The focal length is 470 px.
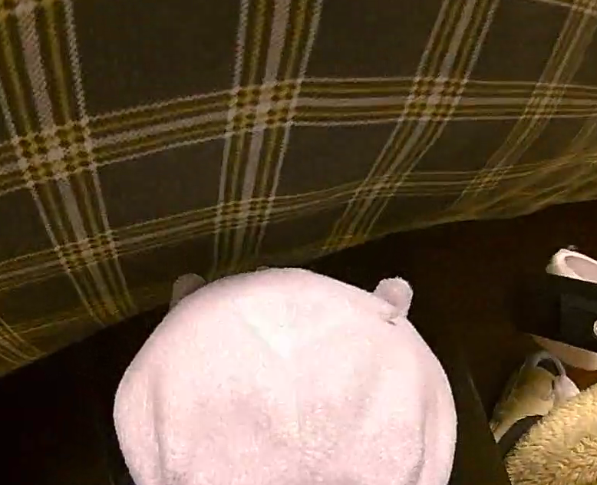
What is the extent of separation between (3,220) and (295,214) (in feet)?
0.256

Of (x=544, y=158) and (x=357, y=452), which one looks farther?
(x=544, y=158)

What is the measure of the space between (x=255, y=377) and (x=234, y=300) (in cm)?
2.0

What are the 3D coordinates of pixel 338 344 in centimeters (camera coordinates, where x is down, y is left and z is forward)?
(2.0, -0.8, 9.2)

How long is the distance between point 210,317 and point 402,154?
6.7 cm

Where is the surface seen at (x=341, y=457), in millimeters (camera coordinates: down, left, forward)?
(37, -8, 76)

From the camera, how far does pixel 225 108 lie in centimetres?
8.8

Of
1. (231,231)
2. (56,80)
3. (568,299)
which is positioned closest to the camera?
(56,80)

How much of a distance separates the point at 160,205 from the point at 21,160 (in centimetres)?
3.7

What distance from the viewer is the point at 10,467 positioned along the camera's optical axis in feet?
1.004

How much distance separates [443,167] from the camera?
0.454ft

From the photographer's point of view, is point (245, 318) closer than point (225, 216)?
Yes

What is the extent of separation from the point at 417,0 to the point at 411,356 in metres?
0.073

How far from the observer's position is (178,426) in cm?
7.7

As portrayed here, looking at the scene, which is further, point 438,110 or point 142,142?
point 438,110

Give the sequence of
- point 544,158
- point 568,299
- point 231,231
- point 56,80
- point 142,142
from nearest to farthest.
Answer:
1. point 56,80
2. point 142,142
3. point 568,299
4. point 231,231
5. point 544,158

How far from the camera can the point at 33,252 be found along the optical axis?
101 mm

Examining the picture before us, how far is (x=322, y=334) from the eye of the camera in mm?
93

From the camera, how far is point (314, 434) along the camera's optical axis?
0.077 meters

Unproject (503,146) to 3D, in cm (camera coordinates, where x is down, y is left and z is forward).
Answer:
(-3.2, -6.4, 13.8)

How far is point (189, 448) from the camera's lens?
2.90 inches

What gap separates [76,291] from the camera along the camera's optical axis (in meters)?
0.124
